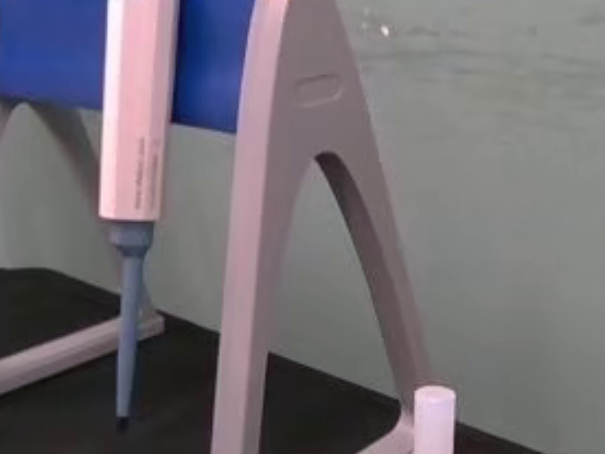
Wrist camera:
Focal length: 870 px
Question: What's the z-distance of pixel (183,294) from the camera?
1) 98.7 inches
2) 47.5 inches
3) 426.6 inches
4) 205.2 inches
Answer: 2)

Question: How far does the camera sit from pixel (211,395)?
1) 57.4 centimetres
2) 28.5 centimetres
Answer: 1)

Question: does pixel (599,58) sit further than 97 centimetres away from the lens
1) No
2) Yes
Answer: 1)

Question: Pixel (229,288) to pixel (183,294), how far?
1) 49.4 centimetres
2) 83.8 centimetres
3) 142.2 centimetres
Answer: 2)

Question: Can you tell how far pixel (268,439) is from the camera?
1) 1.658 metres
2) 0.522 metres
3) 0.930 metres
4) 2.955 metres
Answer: 2)

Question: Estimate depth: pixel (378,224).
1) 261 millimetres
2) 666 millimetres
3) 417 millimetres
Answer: 3)

